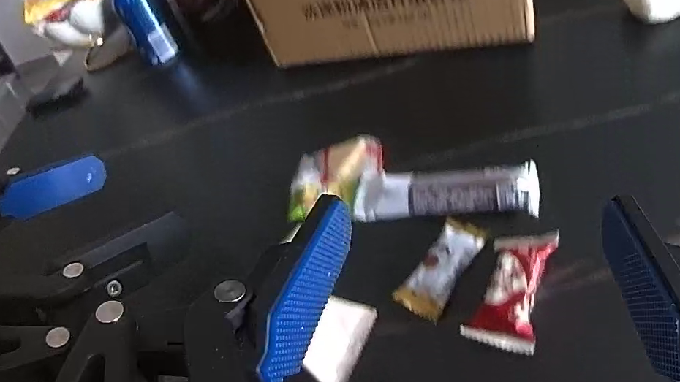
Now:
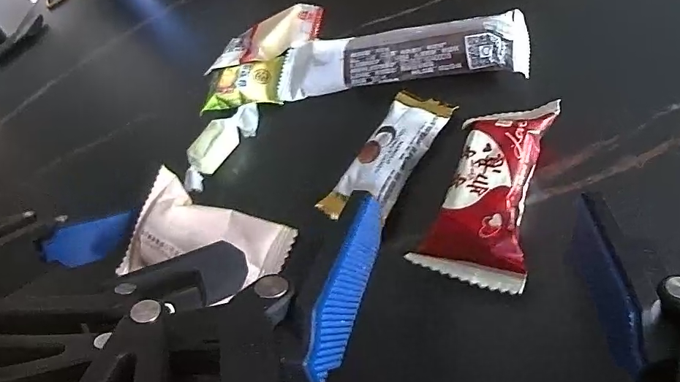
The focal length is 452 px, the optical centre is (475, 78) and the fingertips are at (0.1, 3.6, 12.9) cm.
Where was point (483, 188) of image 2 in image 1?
[509, 289]
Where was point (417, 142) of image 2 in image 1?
[463, 258]
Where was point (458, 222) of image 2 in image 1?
[494, 311]
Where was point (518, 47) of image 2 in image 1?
[531, 195]
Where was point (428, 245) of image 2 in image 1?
[472, 323]
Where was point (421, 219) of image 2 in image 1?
[466, 306]
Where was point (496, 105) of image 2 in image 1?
[515, 230]
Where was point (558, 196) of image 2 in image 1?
[554, 293]
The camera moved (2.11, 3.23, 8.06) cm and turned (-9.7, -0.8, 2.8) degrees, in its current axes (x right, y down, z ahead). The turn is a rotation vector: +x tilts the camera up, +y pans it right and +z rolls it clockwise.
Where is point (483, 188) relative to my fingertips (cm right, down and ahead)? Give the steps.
Same point in image 1: (509, 289)
Lens distortion: too large to triangulate
Estimated depth ≈ 12.8 cm
Right of the camera = (x - centre x) * depth / focal length = (483 - 475) * 12.8 / 452 = 0.2 cm
Down from the camera = (y - centre y) * depth / focal length = (188 - 78) * 12.8 / 452 = 3.1 cm
Offset = (right, down, depth) - fingertips = (0.2, 3.1, 12.8) - (0.1, 3.6, 12.9) = (0.1, -0.5, -0.1) cm
Is that point where the fingertips would close? yes
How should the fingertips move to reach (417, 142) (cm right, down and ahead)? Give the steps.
Same point in image 1: (463, 258)
Lens distortion: small
With the camera's turn undone = (463, 258) rotated by (9.7, 0.8, -2.8) degrees = (476, 174)
Disparity in x = 476 - 417 = 59 px
Pixels from centre = 476 - 475 = 1 px
Depth = (focal length * move right - pixels from centre * move ahead) / disparity = (452 * 2.11 - 1 * 8.06) / 59 = (953.72 - 8.06) / 59 = 945.66 / 59 = 16.0 cm
Right of the camera = (x - centre x) * depth / focal length = (417 - 475) * 16.0 / 452 = -2.1 cm
Down from the camera = (y - centre y) * depth / focal length = (142 - 78) * 16.0 / 452 = 2.3 cm
Offset = (right, down, depth) - fingertips = (-2.1, 2.3, 16.0) - (0.1, 3.6, 12.9) = (-2.2, -1.3, 3.1) cm
Is that point where the fingertips would close? no
